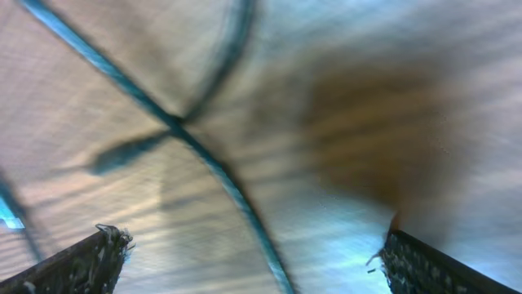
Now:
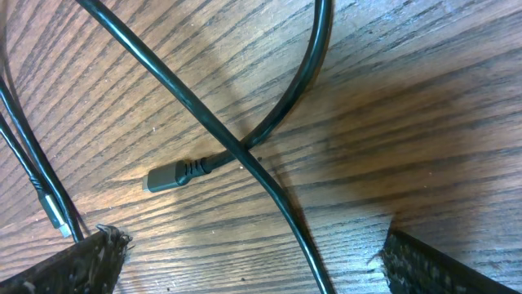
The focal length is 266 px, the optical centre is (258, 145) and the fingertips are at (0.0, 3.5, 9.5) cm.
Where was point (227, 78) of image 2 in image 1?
[166, 54]
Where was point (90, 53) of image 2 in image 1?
[15, 31]
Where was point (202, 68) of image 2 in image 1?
[142, 45]
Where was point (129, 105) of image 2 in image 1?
[65, 87]
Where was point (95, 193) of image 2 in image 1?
[40, 183]
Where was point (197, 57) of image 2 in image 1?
[137, 33]
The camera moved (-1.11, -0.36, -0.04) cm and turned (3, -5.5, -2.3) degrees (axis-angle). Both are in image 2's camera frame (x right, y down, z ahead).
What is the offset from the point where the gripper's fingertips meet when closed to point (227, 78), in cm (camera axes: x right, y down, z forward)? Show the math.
Match in image 1: (166, 54)
Lens distortion: small
Corrected for the turn = (166, 54) rotated by (-3, 5.5, 2.3) degrees = (198, 69)
Disparity in x = 198 − 227 = -29 px
Pixels from centre = 198 − 258 = -60 px
Depth = (focal length × move right − pixels from centre × move ahead) ÷ disparity = (266 × (-1.11) − (-60) × (-0.04)) ÷ (-29) = (-295.26 − 2.4) ÷ (-29) = -297.66 ÷ (-29) = 10.3 cm
Right of the camera = (x − centre x) × depth ÷ focal length = (227 − 258) × 10.3 ÷ 266 = -1.2 cm
Down from the camera = (y − centre y) × depth ÷ focal length = (78 − 145) × 10.3 ÷ 266 = -2.6 cm
From the fingertips = (right, down, depth) − fingertips = (-1.2, -2.6, 10.3) − (0.0, 3.5, 9.5) = (-1.2, -6.1, 0.8) cm
Would closing now pinch that exact spot? no
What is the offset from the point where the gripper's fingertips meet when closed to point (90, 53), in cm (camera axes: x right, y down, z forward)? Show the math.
Match in image 1: (15, 31)
Lens distortion: small
Corrected for the turn = (15, 31) rotated by (-3, 5.5, 2.3) degrees = (66, 47)
Disparity in x = 66 − 90 = -24 px
Pixels from centre = 66 − 258 = -192 px
Depth = (focal length × move right − pixels from centre × move ahead) ÷ disparity = (266 × (-1.11) − (-192) × (-0.04)) ÷ (-24) = (-295.26 − 7.68) ÷ (-24) = -302.94 ÷ (-24) = 12.6 cm
Right of the camera = (x − centre x) × depth ÷ focal length = (90 − 258) × 12.6 ÷ 266 = -8.0 cm
Down from the camera = (y − centre y) × depth ÷ focal length = (53 − 145) × 12.6 ÷ 266 = -4.4 cm
From the fingertips = (right, down, depth) − fingertips = (-8.0, -4.4, 12.6) − (0.0, 3.5, 9.5) = (-8.0, -7.9, 3.1) cm
Would closing now pinch that exact spot? no
